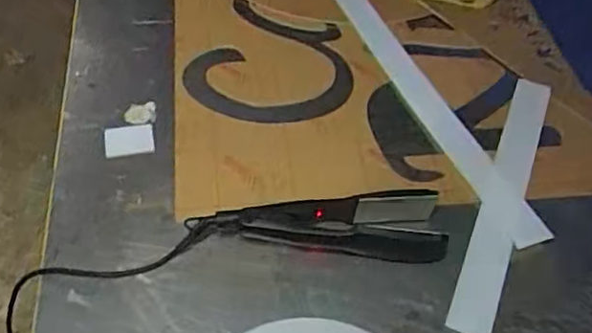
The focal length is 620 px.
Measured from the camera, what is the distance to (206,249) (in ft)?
2.471

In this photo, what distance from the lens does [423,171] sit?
0.869 m

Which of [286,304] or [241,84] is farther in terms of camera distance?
[241,84]

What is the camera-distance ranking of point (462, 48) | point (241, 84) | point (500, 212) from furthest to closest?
point (462, 48) > point (241, 84) > point (500, 212)

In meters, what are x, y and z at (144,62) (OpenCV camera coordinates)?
(-0.244, -0.167, 0.985)

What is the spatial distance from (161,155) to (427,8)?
0.576 m

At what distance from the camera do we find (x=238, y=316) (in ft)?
2.314

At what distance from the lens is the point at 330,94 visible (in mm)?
969

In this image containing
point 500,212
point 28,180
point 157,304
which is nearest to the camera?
point 157,304

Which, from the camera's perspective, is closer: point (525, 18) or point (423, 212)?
point (423, 212)

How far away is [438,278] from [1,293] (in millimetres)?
1246

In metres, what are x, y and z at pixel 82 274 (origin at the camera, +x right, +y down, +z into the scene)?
(-0.252, 0.127, 0.724)

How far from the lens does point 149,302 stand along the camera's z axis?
2.304 ft

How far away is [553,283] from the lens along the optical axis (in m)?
0.765

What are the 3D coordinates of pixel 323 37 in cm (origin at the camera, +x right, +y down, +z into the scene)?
(4.9, -22.8, 108.9)

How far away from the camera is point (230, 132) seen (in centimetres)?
90.9

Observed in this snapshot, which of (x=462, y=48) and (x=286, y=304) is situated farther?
(x=462, y=48)

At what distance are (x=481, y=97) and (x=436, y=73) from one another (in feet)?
0.452

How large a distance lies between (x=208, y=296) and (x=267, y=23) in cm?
56.6

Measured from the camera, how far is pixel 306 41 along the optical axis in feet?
3.555

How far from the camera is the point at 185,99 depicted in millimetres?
921

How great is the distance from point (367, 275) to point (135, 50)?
20.92 inches

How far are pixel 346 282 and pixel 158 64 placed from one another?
0.475 meters
